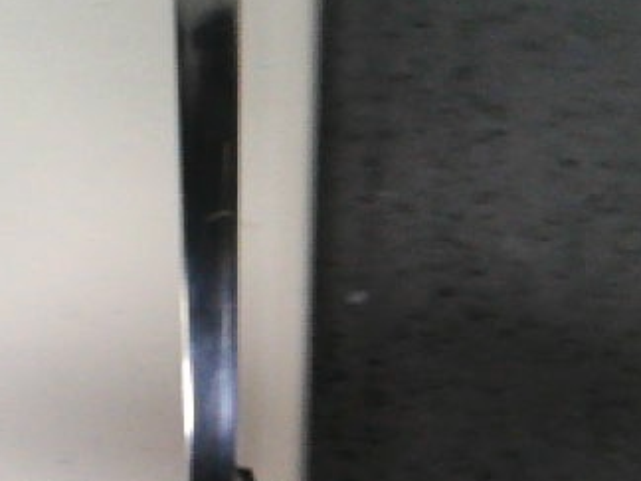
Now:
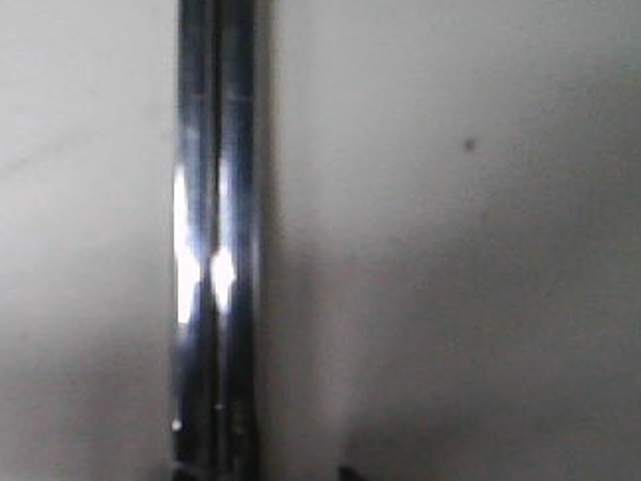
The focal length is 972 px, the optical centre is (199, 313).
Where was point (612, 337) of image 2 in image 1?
[3, 327]
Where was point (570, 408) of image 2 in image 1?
out of view
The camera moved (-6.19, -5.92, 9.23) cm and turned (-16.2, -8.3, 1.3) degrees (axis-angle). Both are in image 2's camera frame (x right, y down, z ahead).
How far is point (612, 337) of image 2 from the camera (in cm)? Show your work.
Match in image 1: (3, 327)
Lens distortion: small
With the camera's turn undone = (3, 327) rotated by (16.2, 8.3, -1.3) degrees = (140, 51)
Disparity in x = 140 - 612 = -472 px
Pixels from centre = 140 - 199 = -59 px
Depth = (focal length × move right - pixels from centre × move ahead) / disparity = (972 × (-6.19) - (-59) × 9.23) / (-472) = (-6016.68 - (-544.57)) / (-472) = -5472.11 / (-472) = 11.6 cm
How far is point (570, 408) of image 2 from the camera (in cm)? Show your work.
Match in image 1: out of view, so can't triangulate
Depth ≈ 12.0 cm
